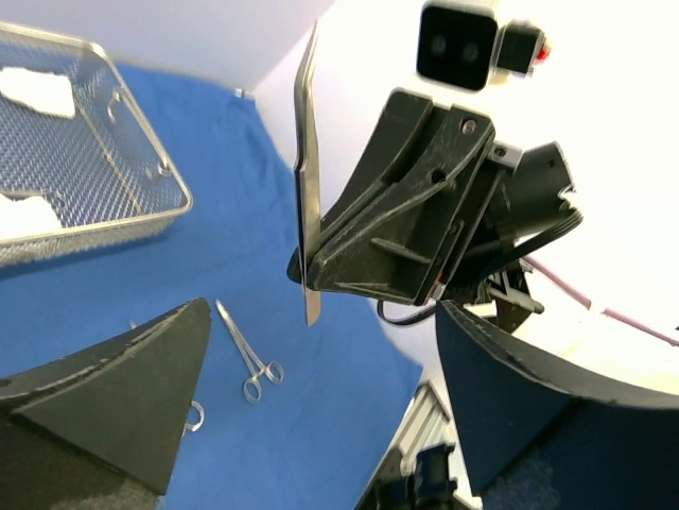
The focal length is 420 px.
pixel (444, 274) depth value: 8.9 inches.
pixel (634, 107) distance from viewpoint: 23.9 inches.
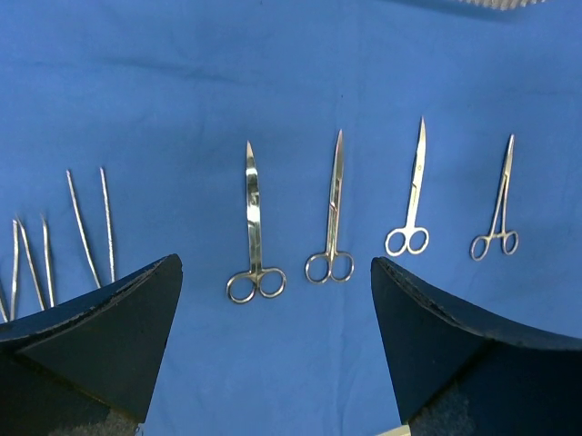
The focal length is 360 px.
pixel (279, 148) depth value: 11.3 inches.
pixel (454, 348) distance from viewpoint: 3.0 inches.
